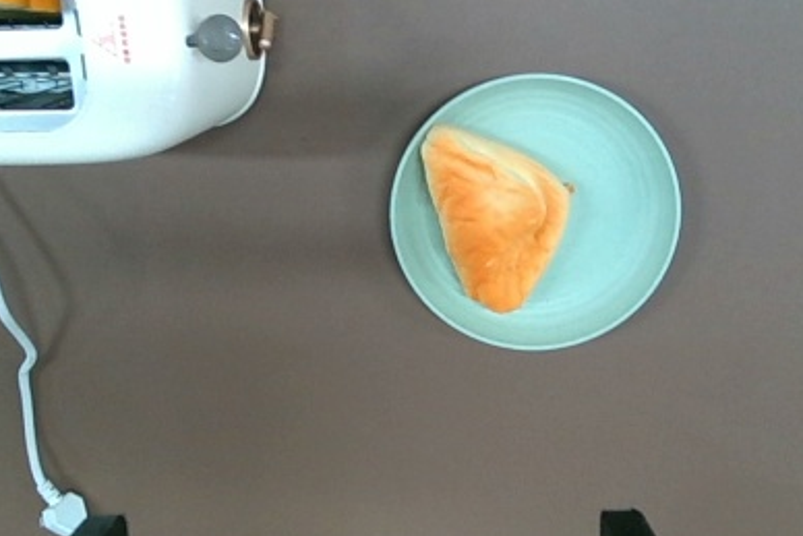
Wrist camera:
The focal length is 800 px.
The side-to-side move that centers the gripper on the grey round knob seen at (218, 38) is 3.8 in to the left.
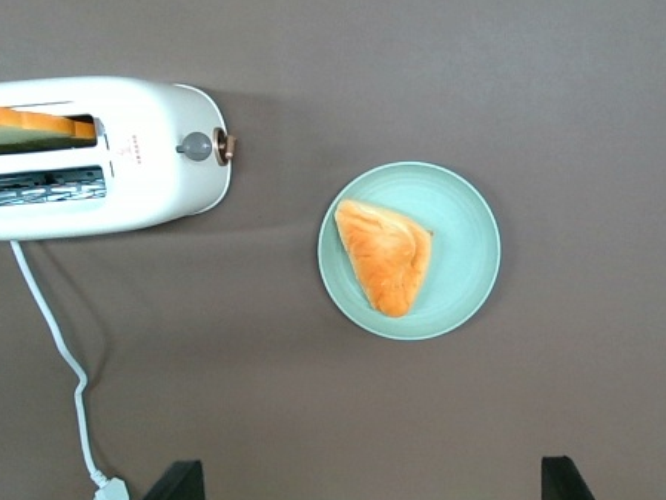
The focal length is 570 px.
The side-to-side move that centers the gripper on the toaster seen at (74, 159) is 10.7 in to the left.
